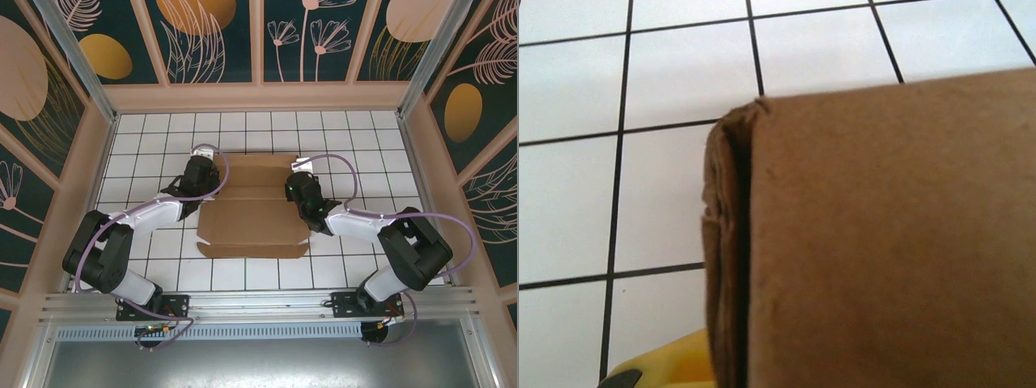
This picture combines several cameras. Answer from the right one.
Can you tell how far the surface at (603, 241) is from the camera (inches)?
8.3 inches, roughly.
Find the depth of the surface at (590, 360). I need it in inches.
It's roughly 7.2 inches from the lens.
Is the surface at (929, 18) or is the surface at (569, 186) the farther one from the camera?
That would be the surface at (929, 18).
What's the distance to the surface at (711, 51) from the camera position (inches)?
That's 11.0 inches.
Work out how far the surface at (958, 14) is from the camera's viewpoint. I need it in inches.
The camera is 11.6 inches from the surface at (958, 14).
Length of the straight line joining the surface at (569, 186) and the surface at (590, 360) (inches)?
~4.3 inches
